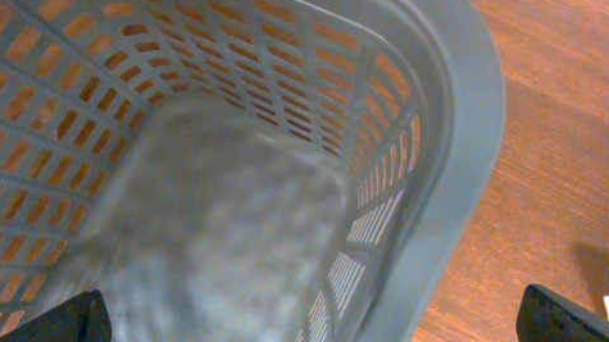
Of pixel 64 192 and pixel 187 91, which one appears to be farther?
pixel 187 91

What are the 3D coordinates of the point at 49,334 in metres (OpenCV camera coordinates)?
(-0.048, 0.031, 0.079)

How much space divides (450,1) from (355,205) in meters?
0.252

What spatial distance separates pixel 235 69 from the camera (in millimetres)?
319

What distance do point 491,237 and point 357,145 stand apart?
18.0 centimetres

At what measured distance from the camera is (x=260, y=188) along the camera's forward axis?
0.407 meters

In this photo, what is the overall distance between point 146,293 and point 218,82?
209 mm

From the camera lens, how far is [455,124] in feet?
0.460

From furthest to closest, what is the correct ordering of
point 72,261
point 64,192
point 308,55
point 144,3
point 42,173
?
point 72,261
point 64,192
point 42,173
point 144,3
point 308,55

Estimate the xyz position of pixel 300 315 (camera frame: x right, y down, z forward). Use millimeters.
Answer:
(-3, 131, 378)

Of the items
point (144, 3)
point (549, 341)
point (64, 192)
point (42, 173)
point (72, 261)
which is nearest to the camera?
point (549, 341)

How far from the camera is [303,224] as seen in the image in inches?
15.57

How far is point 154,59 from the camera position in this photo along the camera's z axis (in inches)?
14.91

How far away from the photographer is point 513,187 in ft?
1.343

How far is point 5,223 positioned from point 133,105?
0.476 ft

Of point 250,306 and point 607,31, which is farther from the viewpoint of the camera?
point 607,31

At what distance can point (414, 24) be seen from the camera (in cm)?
15.2

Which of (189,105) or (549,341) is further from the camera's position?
(189,105)

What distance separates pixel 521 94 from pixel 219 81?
309mm

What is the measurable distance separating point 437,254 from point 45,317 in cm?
10.6

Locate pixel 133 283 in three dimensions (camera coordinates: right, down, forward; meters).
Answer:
(-0.162, 0.107, 0.401)

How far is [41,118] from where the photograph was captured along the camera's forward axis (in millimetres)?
324

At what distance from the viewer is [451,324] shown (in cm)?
39.1
